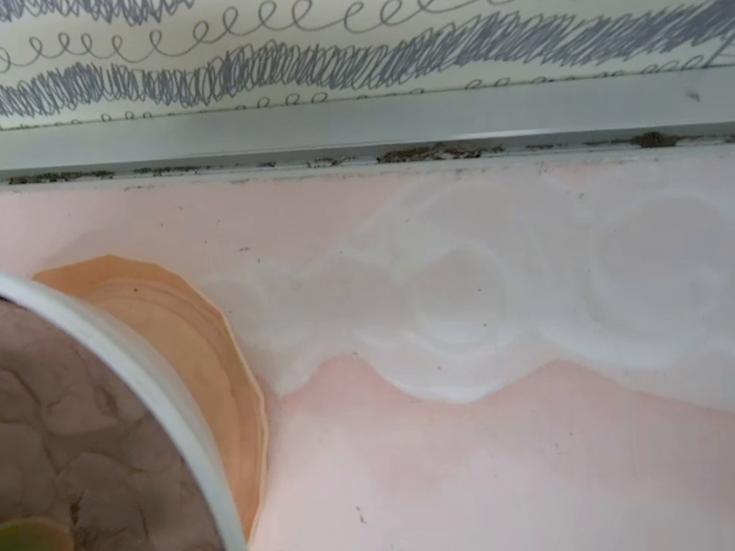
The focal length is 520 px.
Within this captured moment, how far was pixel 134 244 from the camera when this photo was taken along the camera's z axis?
206 millimetres

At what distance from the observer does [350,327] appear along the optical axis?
19.7 centimetres

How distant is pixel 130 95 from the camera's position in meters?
0.222

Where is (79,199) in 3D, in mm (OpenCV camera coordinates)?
(-129, -32, 210)

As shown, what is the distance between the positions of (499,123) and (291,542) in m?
0.173

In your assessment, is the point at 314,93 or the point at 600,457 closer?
the point at 600,457

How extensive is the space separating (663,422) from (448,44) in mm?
141

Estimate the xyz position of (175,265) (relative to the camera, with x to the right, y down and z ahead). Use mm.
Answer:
(-80, -4, 203)

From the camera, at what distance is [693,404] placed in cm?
19.1

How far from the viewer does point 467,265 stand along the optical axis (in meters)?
0.202

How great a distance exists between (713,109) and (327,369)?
170mm

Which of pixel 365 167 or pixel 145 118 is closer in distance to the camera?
pixel 365 167

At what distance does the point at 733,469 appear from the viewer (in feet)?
0.610

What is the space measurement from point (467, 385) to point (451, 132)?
0.325ft

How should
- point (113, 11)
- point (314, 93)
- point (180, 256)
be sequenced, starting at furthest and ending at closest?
point (314, 93) → point (180, 256) → point (113, 11)

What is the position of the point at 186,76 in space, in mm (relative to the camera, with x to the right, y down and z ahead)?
(-77, -79, 211)

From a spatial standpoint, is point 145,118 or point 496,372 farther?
point 145,118

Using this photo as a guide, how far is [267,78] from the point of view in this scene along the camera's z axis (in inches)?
8.56

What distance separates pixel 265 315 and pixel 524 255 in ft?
0.313

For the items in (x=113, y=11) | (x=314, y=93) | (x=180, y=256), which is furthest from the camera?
(x=314, y=93)

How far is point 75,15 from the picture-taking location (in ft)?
0.567

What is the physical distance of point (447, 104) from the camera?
0.765 ft

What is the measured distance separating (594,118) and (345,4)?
0.356 feet
